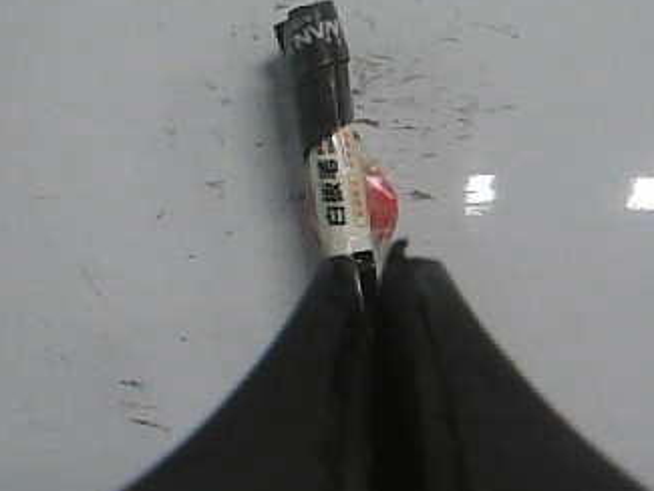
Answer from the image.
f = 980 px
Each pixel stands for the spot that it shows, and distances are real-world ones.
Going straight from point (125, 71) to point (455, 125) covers 0.114 m.
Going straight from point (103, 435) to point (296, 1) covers 0.156 m.
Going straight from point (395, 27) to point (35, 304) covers 0.151 m.
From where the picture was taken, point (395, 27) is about 0.330 m away.
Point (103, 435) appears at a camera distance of 0.336 m.
